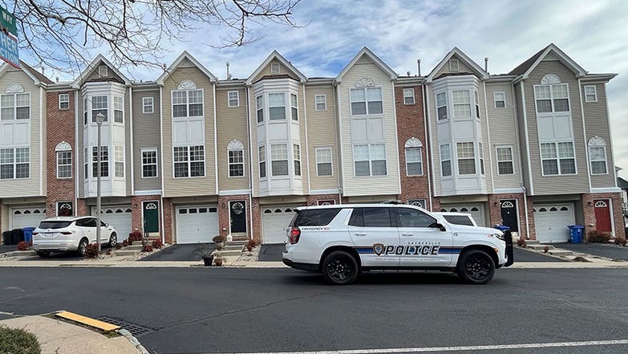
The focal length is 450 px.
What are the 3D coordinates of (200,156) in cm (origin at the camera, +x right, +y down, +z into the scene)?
(-609, -107, 2379)

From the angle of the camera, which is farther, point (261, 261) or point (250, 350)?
point (261, 261)

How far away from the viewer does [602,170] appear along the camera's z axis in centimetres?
2542

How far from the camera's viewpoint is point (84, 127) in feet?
76.3

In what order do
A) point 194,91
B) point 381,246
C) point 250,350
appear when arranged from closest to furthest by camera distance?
point 250,350 < point 381,246 < point 194,91

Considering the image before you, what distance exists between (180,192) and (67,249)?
6489 millimetres

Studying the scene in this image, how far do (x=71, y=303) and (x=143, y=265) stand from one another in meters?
7.90

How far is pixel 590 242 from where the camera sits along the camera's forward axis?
79.8ft

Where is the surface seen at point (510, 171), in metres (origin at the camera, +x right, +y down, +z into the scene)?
(10.19, -0.30, 25.24)

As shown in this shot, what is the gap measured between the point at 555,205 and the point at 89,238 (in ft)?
77.4

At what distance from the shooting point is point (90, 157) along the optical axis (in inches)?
885

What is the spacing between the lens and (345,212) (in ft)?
37.4

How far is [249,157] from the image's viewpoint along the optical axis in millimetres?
24104

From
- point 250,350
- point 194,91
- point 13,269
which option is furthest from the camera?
point 194,91

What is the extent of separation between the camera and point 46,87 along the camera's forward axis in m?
24.0

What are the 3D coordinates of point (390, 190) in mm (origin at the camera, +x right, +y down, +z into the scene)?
(3936, 713, 24459)

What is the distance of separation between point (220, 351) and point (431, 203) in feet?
66.7

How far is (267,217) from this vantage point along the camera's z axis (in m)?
24.4

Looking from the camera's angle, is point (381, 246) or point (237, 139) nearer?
point (381, 246)

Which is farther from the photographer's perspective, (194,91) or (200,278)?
(194,91)

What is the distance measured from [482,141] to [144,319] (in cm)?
2167

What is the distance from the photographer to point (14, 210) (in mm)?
23672

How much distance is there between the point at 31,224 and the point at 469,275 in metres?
23.0
